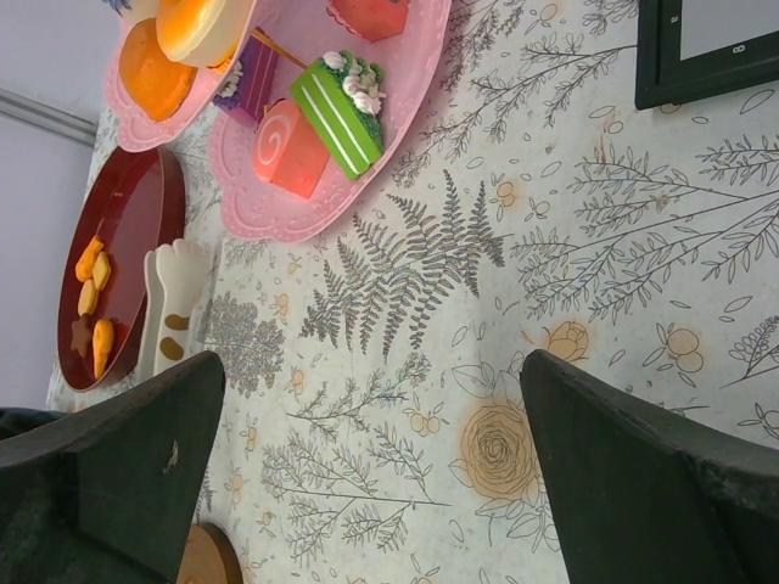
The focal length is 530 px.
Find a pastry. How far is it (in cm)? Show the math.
Pixel: (156, 78)
Edges: (125, 38), (180, 103)
Size in the image = sqrt((180 - 125)^2 + (103 - 38)^2) = 85 px
Physical size ≈ 5.1 cm
Distance = focal length * physical size / size in the image = 530 * 5.1 / 85 = 31.8 cm
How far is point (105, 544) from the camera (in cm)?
8.5
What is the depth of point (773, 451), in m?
0.078
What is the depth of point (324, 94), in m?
0.316
